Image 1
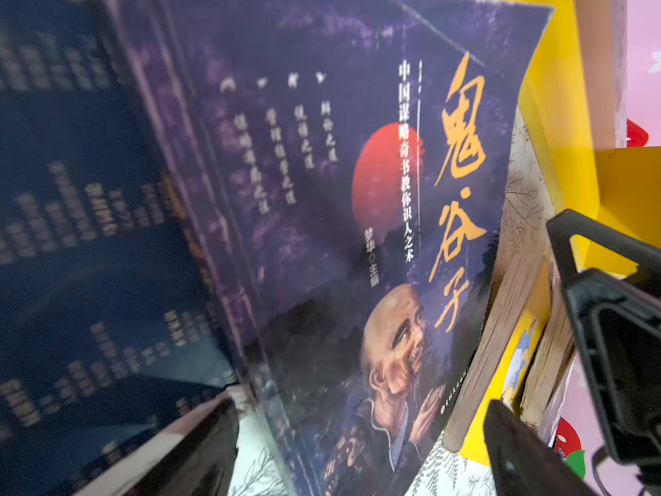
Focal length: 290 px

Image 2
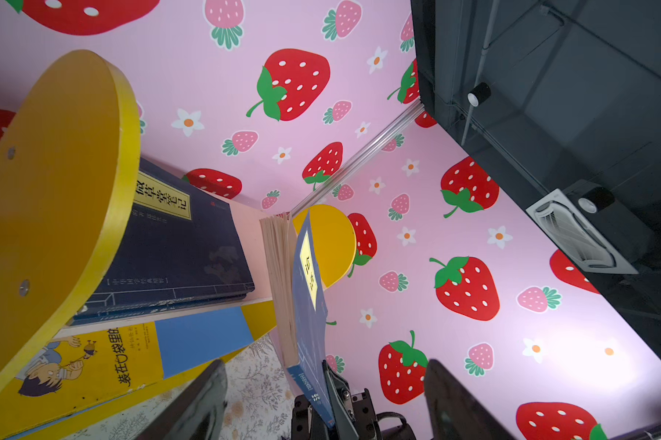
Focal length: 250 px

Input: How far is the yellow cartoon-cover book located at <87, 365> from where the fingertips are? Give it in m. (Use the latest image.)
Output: approx. 0.438 m
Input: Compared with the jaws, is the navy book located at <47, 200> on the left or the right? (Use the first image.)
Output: left
